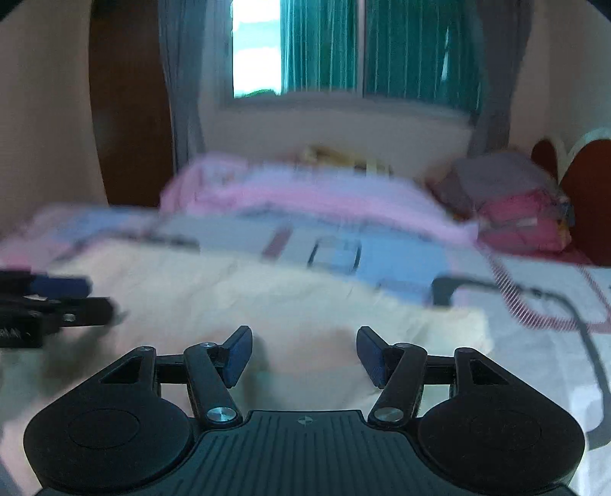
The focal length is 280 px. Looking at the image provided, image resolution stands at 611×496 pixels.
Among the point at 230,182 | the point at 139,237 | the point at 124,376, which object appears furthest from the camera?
the point at 230,182

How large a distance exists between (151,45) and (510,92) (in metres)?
2.319

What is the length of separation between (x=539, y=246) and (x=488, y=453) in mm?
1271

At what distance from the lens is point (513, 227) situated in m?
0.934

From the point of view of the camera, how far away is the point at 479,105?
1.304 metres

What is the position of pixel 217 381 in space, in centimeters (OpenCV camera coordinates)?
(-2.5, 3.2, 7.3)

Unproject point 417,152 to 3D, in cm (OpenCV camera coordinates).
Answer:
(66.5, -69.6, 154.0)

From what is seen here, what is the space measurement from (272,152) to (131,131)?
112.0 cm

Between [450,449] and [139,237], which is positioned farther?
[139,237]

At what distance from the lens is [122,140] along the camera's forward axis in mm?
1693

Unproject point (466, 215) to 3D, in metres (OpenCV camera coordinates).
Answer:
(0.692, -0.224, 1.094)

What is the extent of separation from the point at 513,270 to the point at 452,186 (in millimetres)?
1089

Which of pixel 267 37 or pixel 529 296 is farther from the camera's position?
pixel 267 37

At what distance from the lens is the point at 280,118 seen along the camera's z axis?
1577 mm

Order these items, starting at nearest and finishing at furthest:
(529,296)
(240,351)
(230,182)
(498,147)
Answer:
(240,351) < (529,296) < (230,182) < (498,147)

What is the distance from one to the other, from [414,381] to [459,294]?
0.991 ft

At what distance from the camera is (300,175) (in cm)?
71.2

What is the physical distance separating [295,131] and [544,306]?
163.0 cm

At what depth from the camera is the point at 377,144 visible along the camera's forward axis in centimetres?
156.5

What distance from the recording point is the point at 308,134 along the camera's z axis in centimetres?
160.4

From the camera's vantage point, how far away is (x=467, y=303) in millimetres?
312

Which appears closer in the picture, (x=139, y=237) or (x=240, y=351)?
(x=240, y=351)

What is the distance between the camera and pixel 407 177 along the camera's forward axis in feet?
5.369
